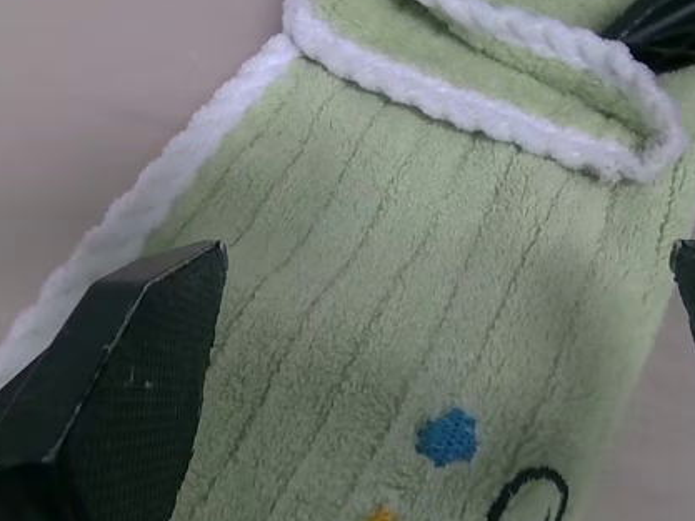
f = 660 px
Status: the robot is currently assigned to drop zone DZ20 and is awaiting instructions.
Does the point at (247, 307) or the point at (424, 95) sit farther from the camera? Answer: The point at (424, 95)
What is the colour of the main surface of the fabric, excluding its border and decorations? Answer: The main surface of the fabric is light green.
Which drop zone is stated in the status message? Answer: The stated drop zone is DZ20.
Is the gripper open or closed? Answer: The gripper is open.
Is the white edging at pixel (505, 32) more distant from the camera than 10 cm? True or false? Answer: True
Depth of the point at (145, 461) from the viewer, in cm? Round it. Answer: 7 cm
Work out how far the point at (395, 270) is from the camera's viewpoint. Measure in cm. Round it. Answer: 13 cm
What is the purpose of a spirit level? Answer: A spirit level is used to check whether a surface is horizontal or vertical.
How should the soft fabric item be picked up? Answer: It should be pinched gently at a raised fold and lifted slowly so that the fabric does not snag.
